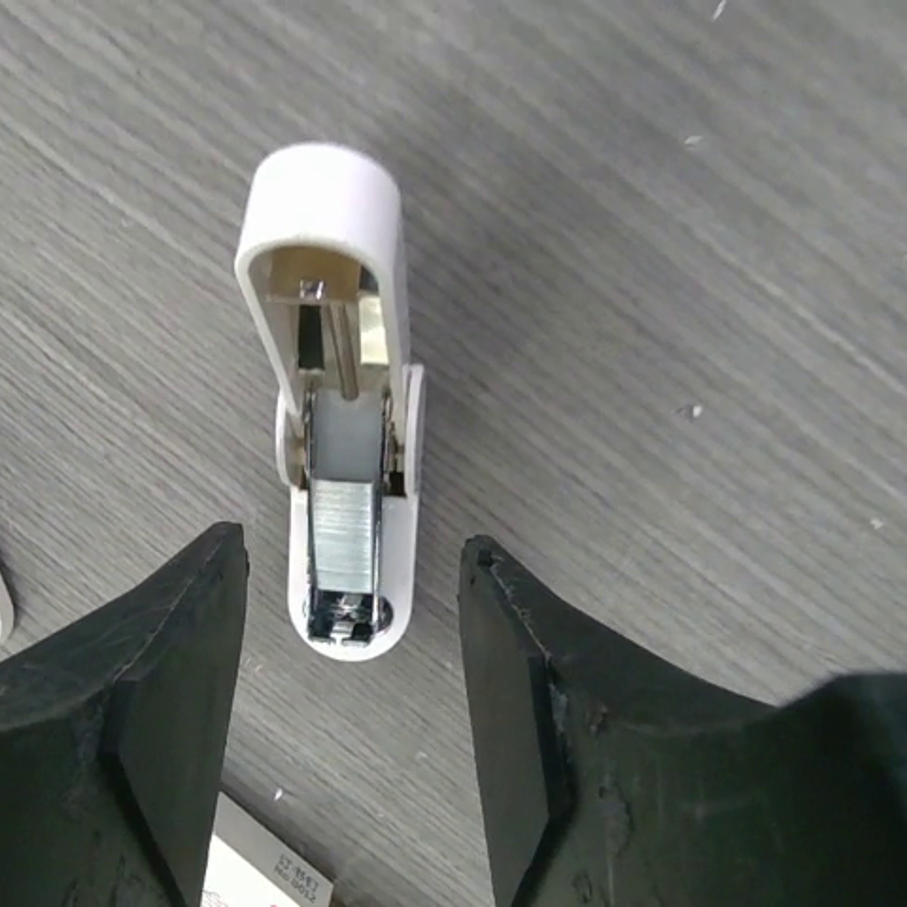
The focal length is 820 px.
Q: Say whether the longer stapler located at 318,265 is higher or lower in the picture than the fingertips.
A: Higher.
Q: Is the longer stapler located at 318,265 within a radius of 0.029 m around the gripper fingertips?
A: No.
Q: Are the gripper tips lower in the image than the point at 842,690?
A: No.
